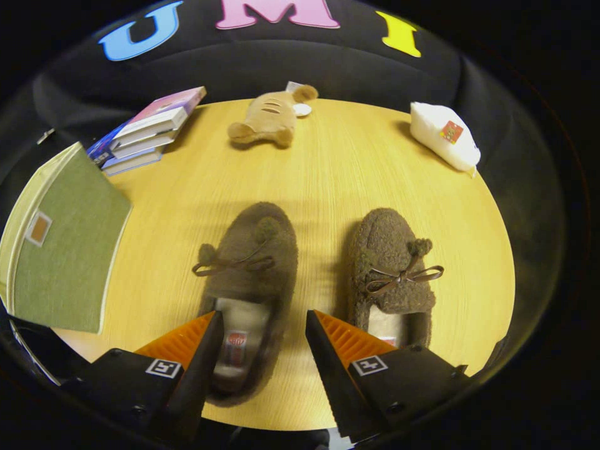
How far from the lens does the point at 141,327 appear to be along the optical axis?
0.585ft

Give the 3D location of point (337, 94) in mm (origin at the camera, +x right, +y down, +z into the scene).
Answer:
(142, -477, 525)

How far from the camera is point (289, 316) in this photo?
0.200 m

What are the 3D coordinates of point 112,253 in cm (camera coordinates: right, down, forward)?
(-29.5, 5.0, 22.3)

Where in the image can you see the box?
(61, 250)

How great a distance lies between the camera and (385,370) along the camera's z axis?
0.059m

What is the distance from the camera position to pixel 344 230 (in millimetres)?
259

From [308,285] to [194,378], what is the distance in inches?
6.86

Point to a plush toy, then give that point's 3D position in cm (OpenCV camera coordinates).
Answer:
[270, 115], at (-4.3, -22.5, 31.8)

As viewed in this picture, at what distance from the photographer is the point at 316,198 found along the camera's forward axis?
0.940 ft

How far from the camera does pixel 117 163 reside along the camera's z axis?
294mm

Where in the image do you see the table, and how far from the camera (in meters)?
(336, 169), 0.321 meters

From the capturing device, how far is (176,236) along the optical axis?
25.4cm

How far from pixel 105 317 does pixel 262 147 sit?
0.438 meters

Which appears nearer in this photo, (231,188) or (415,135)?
(231,188)

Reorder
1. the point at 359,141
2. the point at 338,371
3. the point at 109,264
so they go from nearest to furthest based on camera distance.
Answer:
the point at 338,371 < the point at 109,264 < the point at 359,141

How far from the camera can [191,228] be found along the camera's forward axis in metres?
0.260

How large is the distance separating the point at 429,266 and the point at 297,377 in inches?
8.75

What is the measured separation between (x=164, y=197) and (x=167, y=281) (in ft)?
0.569

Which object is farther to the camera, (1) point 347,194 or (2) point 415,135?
(2) point 415,135

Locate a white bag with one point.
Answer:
[445,134]
